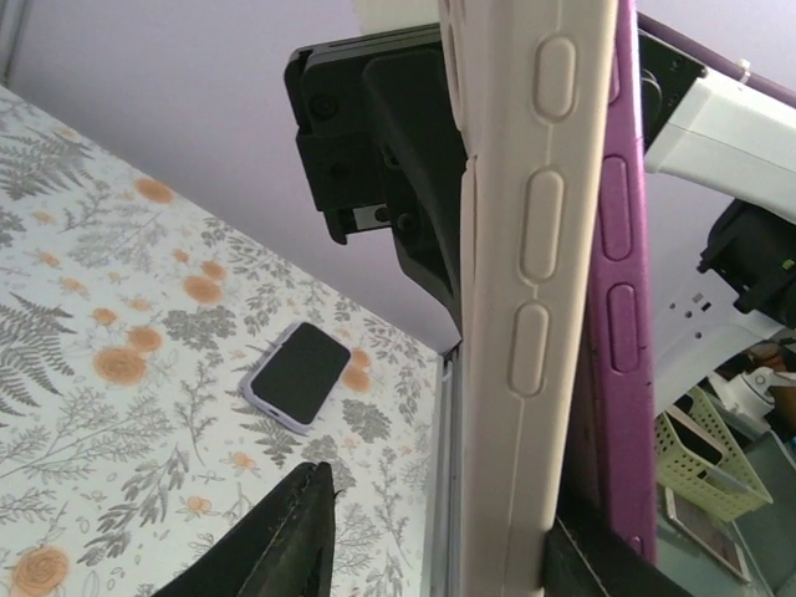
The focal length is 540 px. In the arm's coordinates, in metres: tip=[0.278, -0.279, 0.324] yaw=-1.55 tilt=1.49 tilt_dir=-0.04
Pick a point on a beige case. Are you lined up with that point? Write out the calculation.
Beige case: pixel (527, 49)
Where the gripper would land if it went straight down: (425, 491)
Error right in the image ≈ -0.030 m (measured parallel to the ground, though from here the point appears right of the landing spot)
Error up in the image ≈ -0.003 m
Image right, in the arm's axes = (cos(yaw), sin(yaw)) = (cos(-1.55), sin(-1.55)) = (0.021, -1.000)
Image up, in the arm's axes = (-sin(yaw), cos(yaw)) = (1.000, 0.021)
Move = error right * image right + error up * image up = -0.030 * (0.021, -1.000) + (-0.003) * (1.000, 0.021) = (-0.004, 0.030) m
New position = tip + move = (0.278, -0.279) + (-0.004, 0.030) = (0.274, -0.249) m
Length of the move = sqrt((-0.004)^2 + 0.030^2) = 0.030 m
Lined up (within 0.02 m)? 0.030 >= 0.02, so no
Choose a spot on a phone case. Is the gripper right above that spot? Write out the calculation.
Phone case: pixel (279, 416)
Where the gripper would land if it went straight down: (425, 491)
Error right in the image ≈ 0.037 m (measured parallel to the ground, though from here the point appears left of the landing spot)
Error up in the image ≈ 0.314 m
Image right, in the arm's axes = (cos(yaw), sin(yaw)) = (cos(-1.55), sin(-1.55)) = (0.021, -1.000)
Image up, in the arm's axes = (-sin(yaw), cos(yaw)) = (1.000, 0.021)
Move = error right * image right + error up * image up = 0.037 * (0.021, -1.000) + 0.314 * (1.000, 0.021) = (0.315, -0.030) m
New position = tip + move = (0.278, -0.279) + (0.315, -0.030) = (0.593, -0.309) m
Length of the move = sqrt(0.315^2 + (-0.030)^2) = 0.316 m
Lined up (within 0.02 m)? 0.316 >= 0.02, so no
